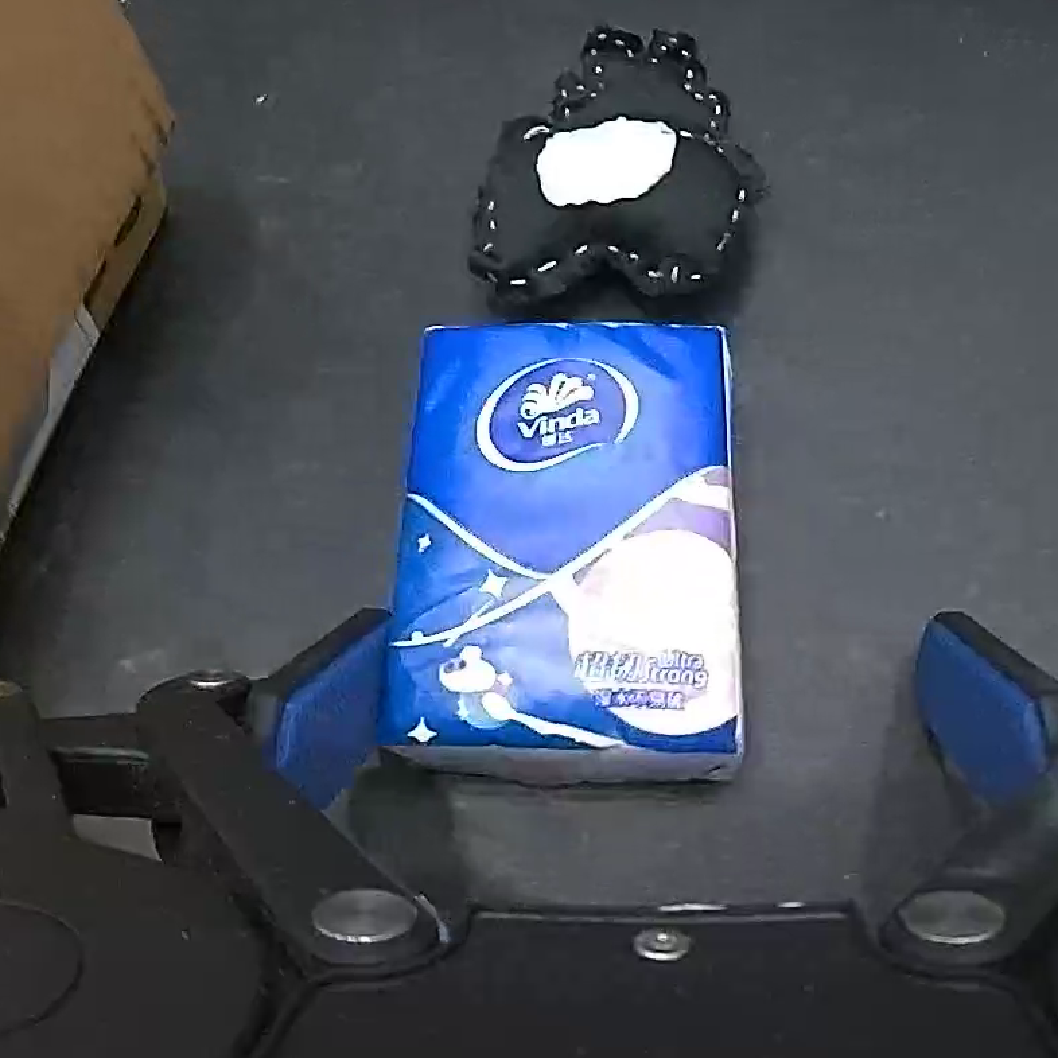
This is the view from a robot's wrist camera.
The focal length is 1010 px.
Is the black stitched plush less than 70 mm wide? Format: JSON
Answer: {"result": true}
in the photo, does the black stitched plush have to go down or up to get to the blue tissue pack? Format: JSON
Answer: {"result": "down"}
